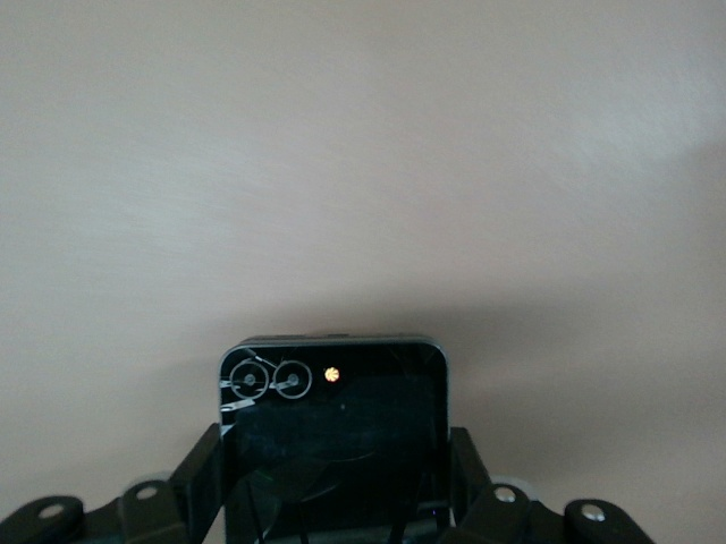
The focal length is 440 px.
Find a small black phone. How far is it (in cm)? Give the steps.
Pixel: (336, 418)
Edges: (222, 441), (448, 438)
Size in pixels = √((448 − 222)² + (441 − 438)²) = 226 px
True size ≈ 7.0 cm
Depth = focal length × true size / size in pixels = 440 × 7.0 / 226 = 13.6 cm
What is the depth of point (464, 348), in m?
0.204
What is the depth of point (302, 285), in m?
0.196
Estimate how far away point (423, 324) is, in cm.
20.1
